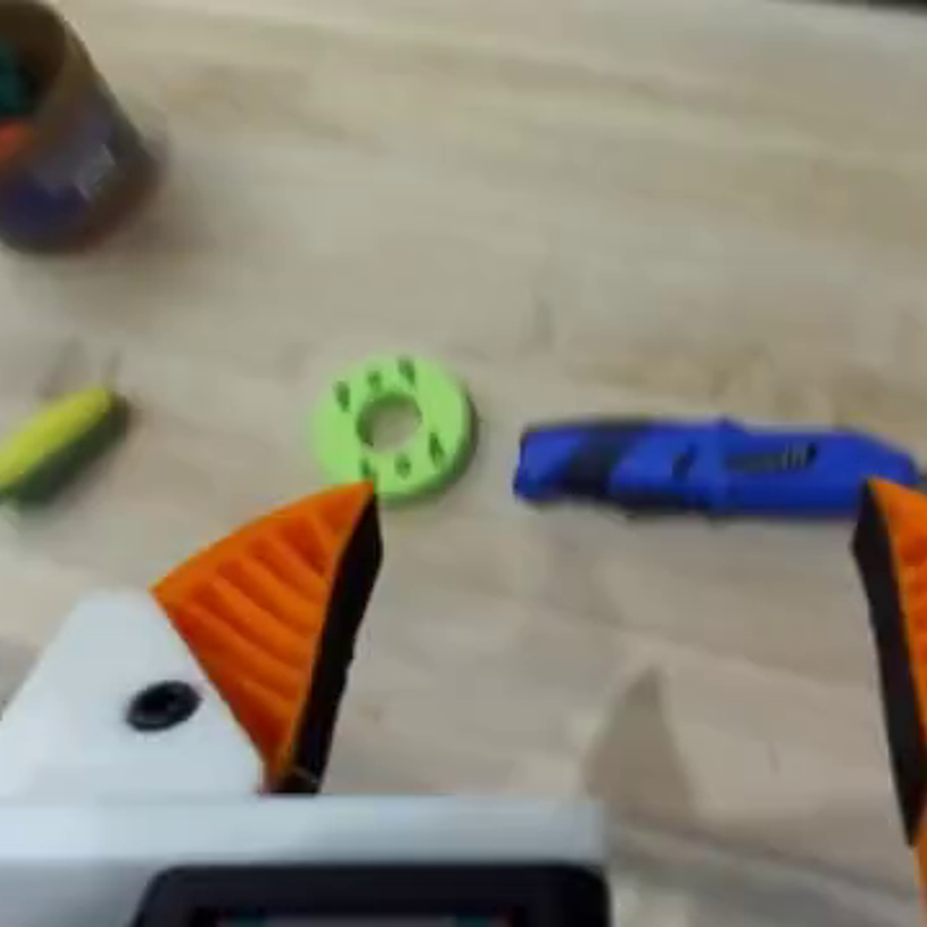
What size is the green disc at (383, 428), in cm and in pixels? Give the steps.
Real span ≈ 9.0 cm
Opposite edges: (312, 428), (472, 428)
Span in pixels = 472 − 312 = 160 px
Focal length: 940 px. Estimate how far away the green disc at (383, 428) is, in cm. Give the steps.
Distance = focal length × real span / span in pixels = 940 × 9.0 / 160 = 52.9 cm
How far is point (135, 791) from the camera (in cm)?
11.2
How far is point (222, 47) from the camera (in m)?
0.672
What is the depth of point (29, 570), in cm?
53.5
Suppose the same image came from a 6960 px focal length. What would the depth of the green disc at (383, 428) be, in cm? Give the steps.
Distance = focal length × real span / span in pixels = 6960 × 9.0 / 160 = 391.5 cm
